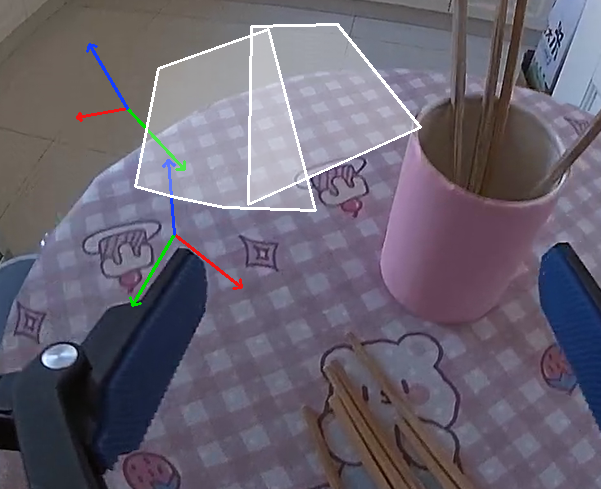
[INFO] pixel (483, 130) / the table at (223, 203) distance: 0.175 metres
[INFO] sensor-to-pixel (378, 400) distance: 0.259 metres
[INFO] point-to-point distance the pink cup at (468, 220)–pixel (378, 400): 0.110 metres
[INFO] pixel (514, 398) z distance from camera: 0.255 metres
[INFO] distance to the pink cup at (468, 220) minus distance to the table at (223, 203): -0.124 metres
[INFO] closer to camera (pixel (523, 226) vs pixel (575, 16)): pixel (523, 226)
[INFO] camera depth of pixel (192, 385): 0.261 metres
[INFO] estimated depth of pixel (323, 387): 0.264 metres
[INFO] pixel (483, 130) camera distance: 0.244 metres
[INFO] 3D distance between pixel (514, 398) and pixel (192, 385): 0.171 metres
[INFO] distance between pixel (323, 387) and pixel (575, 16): 1.198 metres
